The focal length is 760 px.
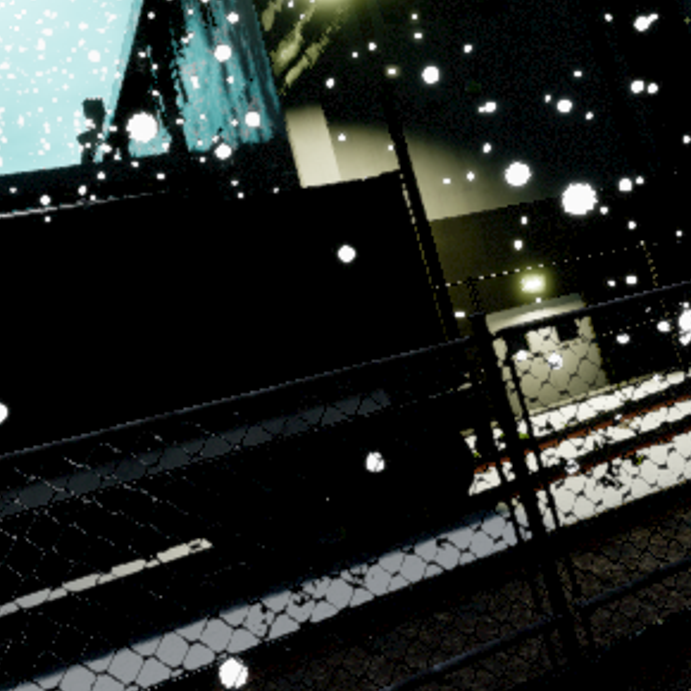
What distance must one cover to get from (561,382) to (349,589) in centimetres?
1311

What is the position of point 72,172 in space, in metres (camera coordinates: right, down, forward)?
(-9.00, -5.76, 24.02)

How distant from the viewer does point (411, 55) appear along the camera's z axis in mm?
18899

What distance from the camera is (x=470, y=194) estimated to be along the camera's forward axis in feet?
62.5

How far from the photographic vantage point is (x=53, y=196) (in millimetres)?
24314

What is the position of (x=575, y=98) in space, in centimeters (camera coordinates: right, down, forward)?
(619, -683, 2076)

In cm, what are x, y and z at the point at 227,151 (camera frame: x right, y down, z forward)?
(-76, -125, 470)

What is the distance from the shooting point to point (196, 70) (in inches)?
920

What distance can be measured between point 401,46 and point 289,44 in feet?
10.8

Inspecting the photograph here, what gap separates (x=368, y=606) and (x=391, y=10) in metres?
16.8

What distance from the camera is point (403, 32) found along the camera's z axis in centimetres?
1891

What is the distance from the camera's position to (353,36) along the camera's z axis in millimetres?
18323

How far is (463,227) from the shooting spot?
18.8 metres

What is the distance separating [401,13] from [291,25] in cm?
350

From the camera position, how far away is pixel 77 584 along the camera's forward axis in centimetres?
1170

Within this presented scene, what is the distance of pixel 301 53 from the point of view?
17144 millimetres

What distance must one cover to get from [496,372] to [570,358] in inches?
688
